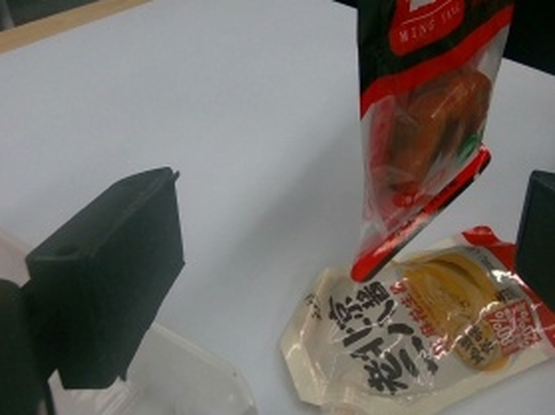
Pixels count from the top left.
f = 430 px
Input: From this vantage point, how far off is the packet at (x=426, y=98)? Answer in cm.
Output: 14.6
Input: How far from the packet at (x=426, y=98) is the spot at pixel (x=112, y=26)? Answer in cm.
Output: 40.5
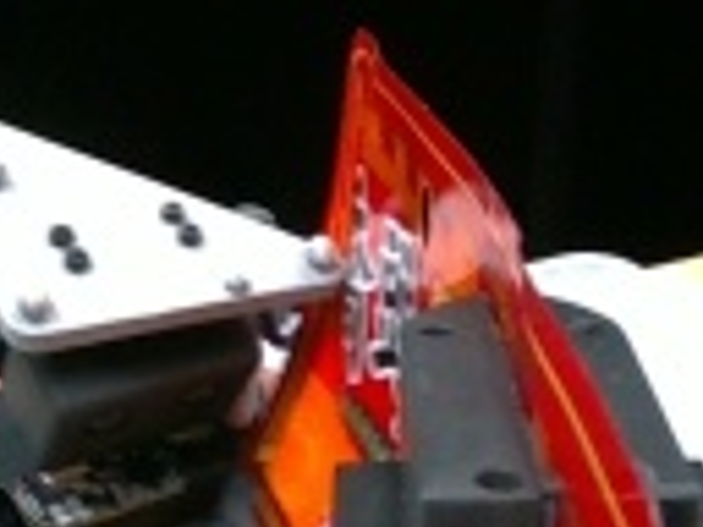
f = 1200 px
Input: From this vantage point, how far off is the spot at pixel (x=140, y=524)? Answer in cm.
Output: 22.5
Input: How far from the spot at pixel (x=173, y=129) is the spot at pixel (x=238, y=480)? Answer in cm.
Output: 110.8
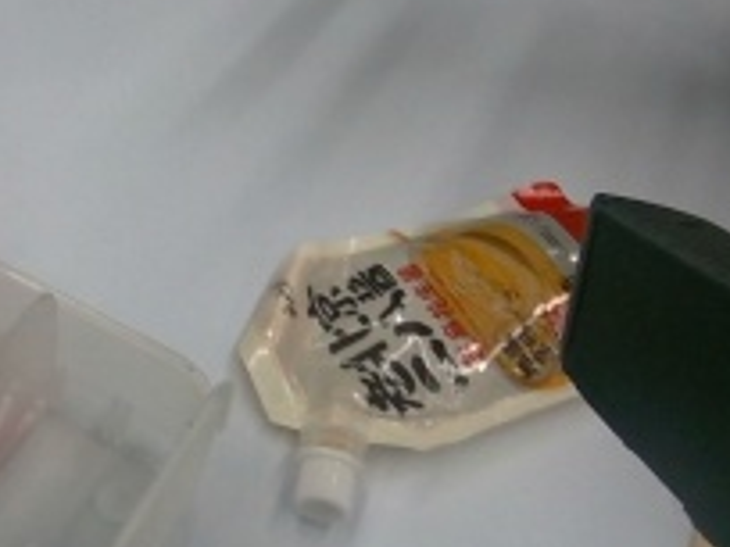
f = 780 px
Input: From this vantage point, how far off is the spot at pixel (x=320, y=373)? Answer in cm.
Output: 27.2
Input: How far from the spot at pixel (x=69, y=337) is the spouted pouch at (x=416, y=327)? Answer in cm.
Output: 12.3
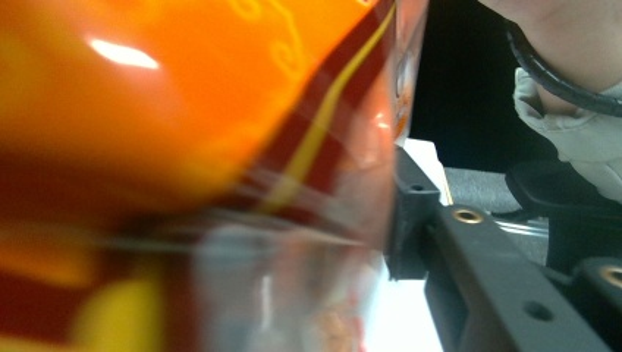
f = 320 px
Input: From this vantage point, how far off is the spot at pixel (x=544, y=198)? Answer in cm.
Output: 34.0
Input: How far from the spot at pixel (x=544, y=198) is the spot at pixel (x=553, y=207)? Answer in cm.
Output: 1.2
